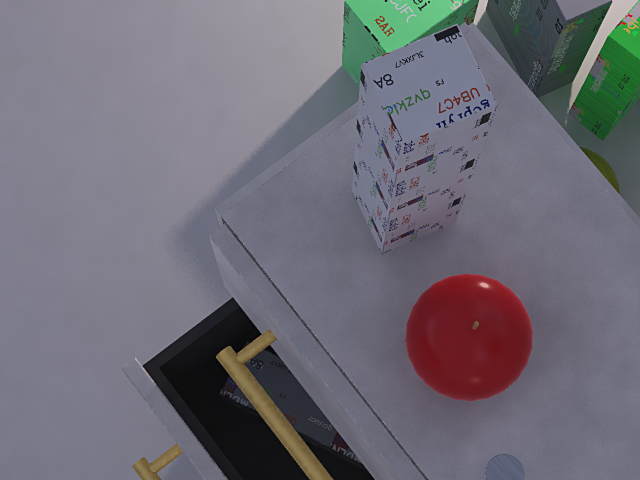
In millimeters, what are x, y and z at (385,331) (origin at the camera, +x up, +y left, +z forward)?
(-50, -36, 818)

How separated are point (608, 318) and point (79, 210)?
0.624 m

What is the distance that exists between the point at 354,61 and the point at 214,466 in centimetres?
46.2

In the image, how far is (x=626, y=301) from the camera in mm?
821

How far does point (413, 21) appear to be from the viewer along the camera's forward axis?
119.7 centimetres

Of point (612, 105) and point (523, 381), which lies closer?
point (523, 381)

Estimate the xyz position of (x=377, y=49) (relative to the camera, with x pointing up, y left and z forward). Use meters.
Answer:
(0.154, -0.046, 1.206)

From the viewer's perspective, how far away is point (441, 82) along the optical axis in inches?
24.92

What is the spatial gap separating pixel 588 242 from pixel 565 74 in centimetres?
50.2

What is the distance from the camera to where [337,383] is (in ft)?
2.686

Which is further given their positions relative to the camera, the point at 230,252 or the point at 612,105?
the point at 612,105

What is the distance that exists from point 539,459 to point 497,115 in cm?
19.4

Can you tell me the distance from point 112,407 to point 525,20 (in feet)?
1.576

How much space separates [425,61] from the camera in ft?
2.083

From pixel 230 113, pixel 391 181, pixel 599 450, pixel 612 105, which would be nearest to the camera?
pixel 391 181

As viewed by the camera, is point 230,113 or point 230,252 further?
point 230,113

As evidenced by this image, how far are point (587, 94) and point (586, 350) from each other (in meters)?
0.498

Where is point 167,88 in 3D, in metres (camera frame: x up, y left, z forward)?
(0.136, 0.137, 1.343)

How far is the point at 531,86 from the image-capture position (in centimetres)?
132.3

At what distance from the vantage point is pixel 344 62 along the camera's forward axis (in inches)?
52.41

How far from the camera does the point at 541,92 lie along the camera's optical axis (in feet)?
4.353

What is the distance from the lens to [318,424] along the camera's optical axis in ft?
3.517

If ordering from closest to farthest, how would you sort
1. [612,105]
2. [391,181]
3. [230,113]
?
[391,181] → [612,105] → [230,113]
